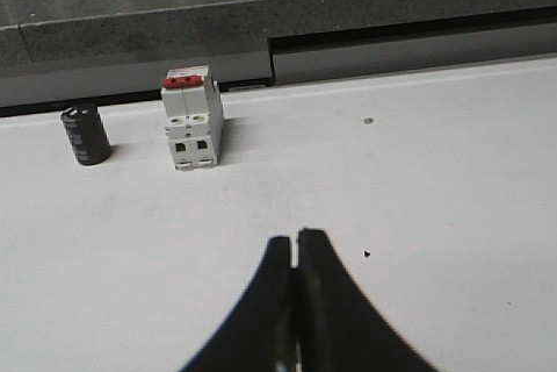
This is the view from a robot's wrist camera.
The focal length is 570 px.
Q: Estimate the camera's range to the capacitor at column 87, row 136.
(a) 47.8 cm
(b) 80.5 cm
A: (a)
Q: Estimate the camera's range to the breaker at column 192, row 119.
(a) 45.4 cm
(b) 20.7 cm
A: (a)
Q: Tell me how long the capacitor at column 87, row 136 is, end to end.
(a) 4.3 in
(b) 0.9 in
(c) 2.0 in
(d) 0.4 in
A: (c)
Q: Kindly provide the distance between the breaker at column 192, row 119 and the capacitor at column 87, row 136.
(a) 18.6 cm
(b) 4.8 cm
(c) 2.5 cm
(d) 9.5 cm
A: (d)
